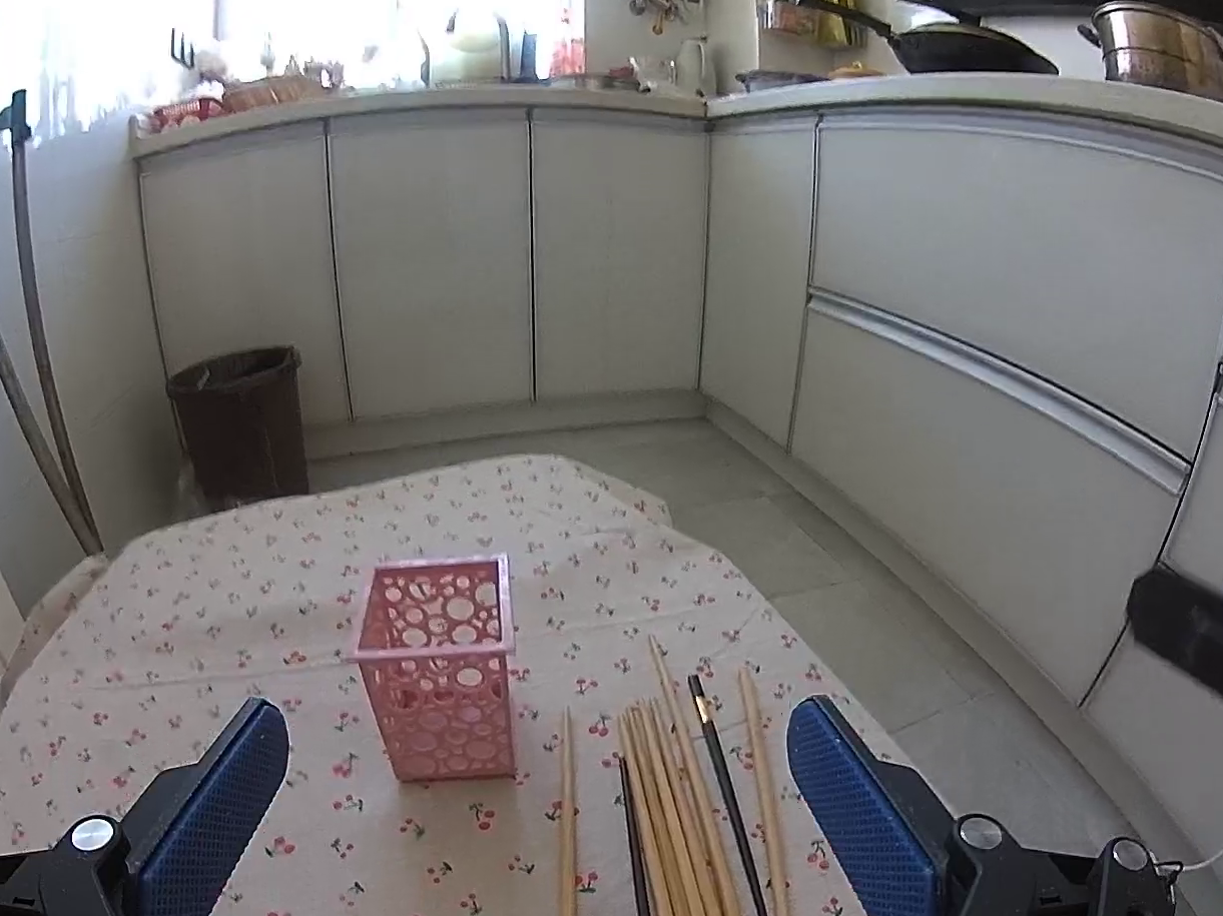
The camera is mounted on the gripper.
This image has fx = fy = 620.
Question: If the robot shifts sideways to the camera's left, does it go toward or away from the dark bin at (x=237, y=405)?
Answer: toward

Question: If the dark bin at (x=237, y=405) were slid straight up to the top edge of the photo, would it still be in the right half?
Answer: no

